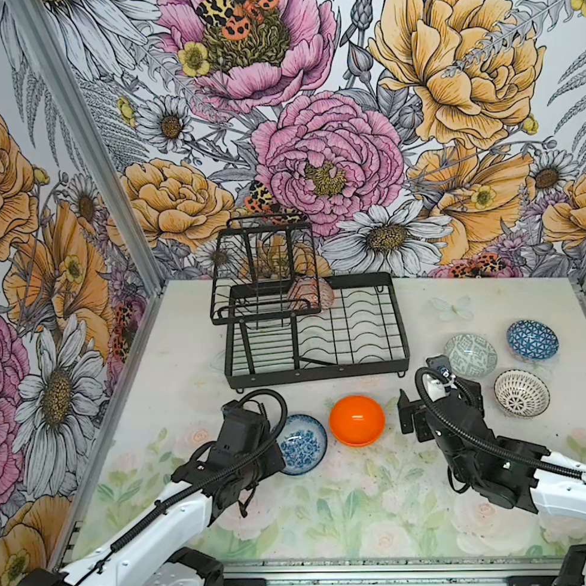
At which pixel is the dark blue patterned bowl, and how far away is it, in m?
(533, 340), 1.090 m
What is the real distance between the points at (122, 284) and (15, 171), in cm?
39.2
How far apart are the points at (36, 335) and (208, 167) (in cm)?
48.4
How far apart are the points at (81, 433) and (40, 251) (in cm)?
37.8
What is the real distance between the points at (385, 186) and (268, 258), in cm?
37.1
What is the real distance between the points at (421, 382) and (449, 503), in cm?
41.3
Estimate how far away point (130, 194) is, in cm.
106.3
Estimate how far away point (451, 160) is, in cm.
101.3
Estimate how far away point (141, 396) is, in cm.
101.6
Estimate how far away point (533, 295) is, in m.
1.233
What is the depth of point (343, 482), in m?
0.887
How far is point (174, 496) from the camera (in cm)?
55.6
